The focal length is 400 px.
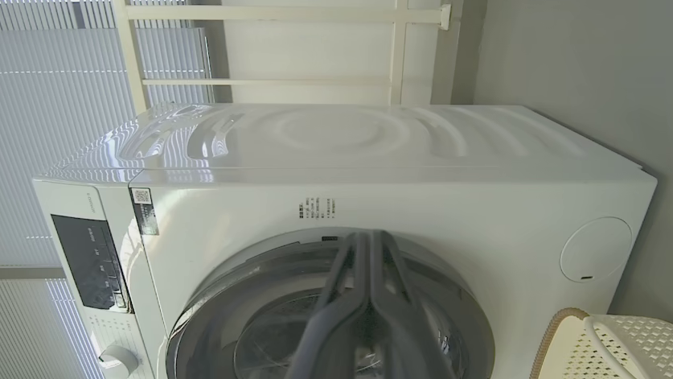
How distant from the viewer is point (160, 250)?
434 millimetres

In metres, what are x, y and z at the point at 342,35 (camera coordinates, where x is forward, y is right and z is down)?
(1.122, 0.017, -0.440)

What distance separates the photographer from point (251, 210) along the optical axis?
422 mm

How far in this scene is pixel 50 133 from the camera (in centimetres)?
133.8

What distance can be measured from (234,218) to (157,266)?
10.3cm

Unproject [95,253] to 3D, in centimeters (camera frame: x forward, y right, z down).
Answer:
(44.4, -26.3, 6.9)

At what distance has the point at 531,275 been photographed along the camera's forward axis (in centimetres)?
47.6

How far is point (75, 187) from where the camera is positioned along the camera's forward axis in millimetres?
408

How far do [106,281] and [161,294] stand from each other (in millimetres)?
64

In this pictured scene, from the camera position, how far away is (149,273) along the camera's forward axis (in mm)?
445

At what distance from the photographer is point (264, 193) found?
1.376 ft

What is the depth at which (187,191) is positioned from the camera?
40.8 centimetres
